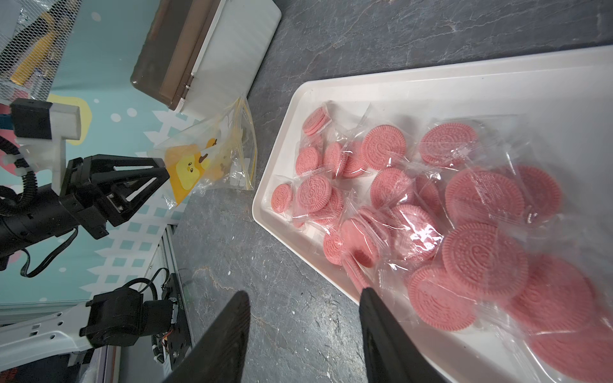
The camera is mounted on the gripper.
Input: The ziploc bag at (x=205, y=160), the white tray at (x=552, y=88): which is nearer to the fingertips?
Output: the white tray
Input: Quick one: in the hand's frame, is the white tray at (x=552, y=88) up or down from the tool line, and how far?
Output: up: 3.0 inches
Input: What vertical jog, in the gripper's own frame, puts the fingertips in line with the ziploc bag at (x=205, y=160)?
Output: down: 1.4 inches
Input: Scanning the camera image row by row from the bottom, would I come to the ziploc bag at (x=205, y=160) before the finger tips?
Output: no
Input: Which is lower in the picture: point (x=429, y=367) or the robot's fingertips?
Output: point (x=429, y=367)
